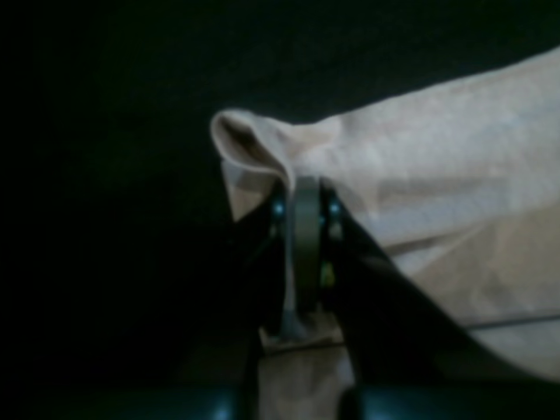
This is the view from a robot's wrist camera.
Q1. How far away from the viewer does point x=483, y=215 sit?
A1. Depth: 117 mm.

Q2. Tell me how far into the scene point x=75, y=102 sits, measured from the camera.
A2. About 128 mm.

Q3. Along the viewing direction, how far away is point x=66, y=140?
A3. Close to 130 mm.

Q4. How far from the camera would you say point x=522, y=224 is?
A4. It's roughly 116 mm from the lens.

